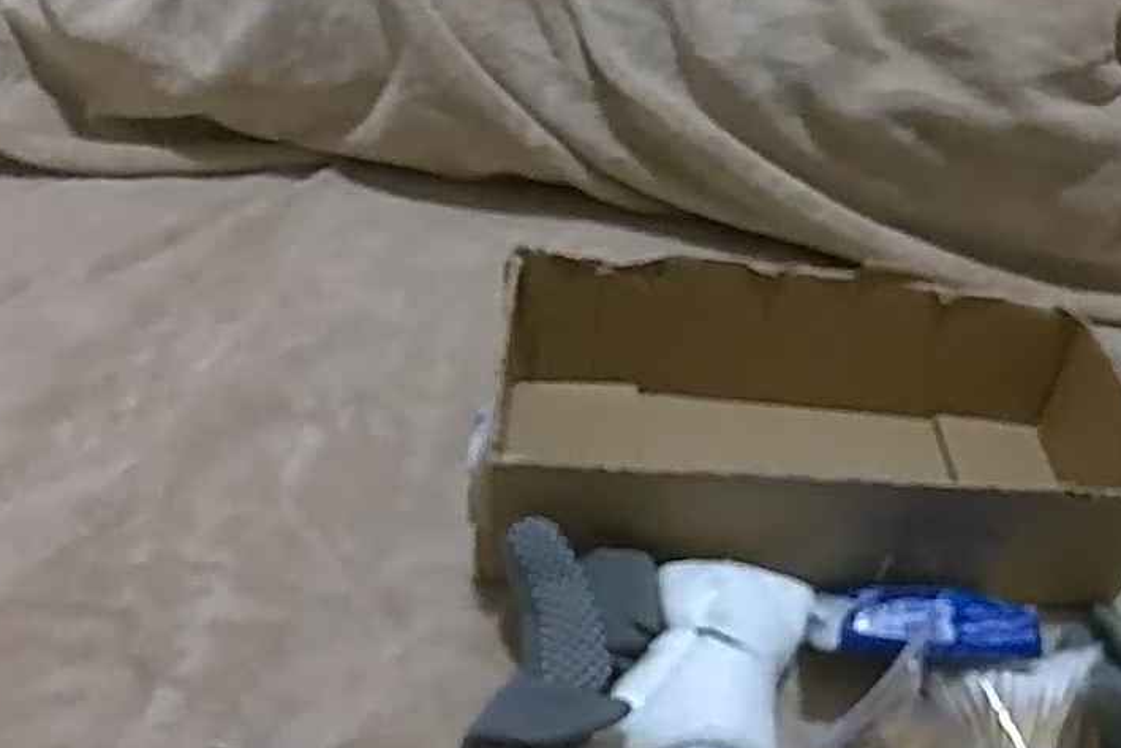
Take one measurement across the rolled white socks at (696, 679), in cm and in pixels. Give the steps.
True size ≈ 4.6 cm
Endpoints: (631, 664), (780, 700)
Apparent size = √((780 − 631)² + (700 − 664)²) = 153 px
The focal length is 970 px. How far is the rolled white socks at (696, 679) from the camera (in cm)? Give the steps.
Depth = focal length × true size / apparent size = 970 × 4.6 / 153 = 29.2 cm
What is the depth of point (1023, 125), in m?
0.466
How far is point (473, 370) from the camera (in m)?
0.426
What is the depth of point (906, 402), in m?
0.431
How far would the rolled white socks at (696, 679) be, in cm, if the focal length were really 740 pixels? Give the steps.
Depth = focal length × true size / apparent size = 740 × 4.6 / 153 = 22.2 cm
